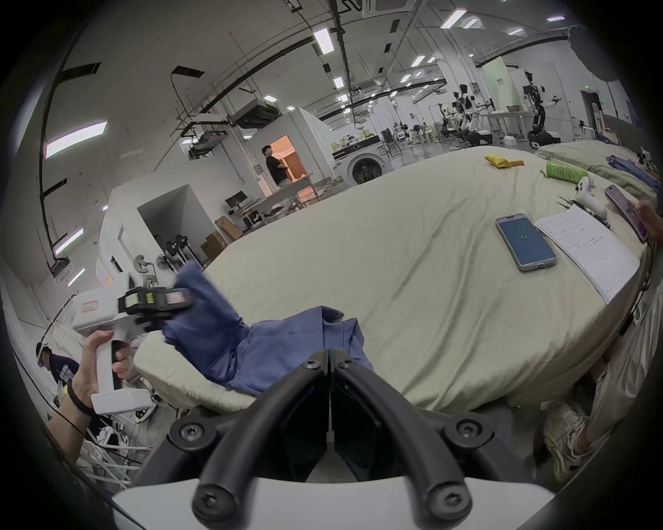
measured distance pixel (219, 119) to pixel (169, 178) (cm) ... 215.7
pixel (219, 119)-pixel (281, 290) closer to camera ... pixel (281, 290)
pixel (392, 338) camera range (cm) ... 24.2
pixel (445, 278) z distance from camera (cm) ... 27.3
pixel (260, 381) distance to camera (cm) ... 25.5
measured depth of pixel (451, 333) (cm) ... 20.2
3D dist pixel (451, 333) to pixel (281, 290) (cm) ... 38.5
